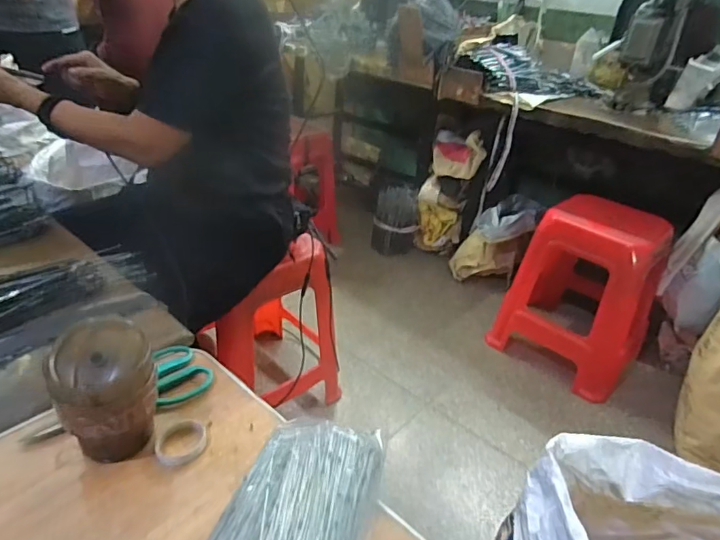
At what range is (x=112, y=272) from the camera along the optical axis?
0.710 metres

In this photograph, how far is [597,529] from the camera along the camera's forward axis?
638mm

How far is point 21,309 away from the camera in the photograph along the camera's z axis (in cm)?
61.0

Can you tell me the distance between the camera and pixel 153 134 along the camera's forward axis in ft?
2.843

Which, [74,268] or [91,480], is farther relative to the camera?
[74,268]

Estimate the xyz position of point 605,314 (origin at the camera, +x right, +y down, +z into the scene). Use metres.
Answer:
(0.710, 0.130, 1.434)

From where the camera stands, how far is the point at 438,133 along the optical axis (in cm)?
219.0

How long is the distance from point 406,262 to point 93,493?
5.752ft

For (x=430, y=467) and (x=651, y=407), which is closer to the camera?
(x=430, y=467)

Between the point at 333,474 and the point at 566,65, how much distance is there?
224.4cm

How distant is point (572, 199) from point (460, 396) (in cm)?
73.7

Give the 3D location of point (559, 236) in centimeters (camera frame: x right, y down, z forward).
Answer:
(58.3, -9.6, 144.8)

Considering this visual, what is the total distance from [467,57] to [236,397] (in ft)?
5.181

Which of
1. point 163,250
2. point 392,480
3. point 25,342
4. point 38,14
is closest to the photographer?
point 25,342

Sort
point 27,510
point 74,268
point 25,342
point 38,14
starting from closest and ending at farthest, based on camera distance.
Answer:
point 27,510 < point 25,342 < point 74,268 < point 38,14

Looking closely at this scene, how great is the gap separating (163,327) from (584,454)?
1.657ft

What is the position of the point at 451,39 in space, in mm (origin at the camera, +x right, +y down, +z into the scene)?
(311, -780, 1677)

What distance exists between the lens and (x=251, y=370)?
42.75 inches

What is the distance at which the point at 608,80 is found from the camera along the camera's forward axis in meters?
1.860

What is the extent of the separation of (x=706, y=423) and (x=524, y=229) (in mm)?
872

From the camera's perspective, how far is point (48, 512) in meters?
0.427

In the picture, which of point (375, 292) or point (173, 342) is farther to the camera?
point (375, 292)

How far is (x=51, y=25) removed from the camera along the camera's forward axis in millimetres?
1590
